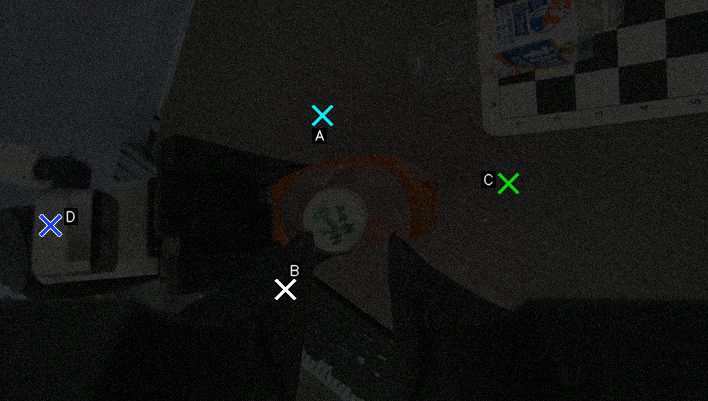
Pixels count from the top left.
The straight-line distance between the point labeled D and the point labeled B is 146 millimetres.
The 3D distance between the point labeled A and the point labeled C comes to 263 millimetres.
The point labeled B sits 92 millimetres from the camera.
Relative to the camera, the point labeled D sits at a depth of 167 millimetres.
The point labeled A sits 512 millimetres from the camera.
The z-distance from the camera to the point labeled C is 409 millimetres.
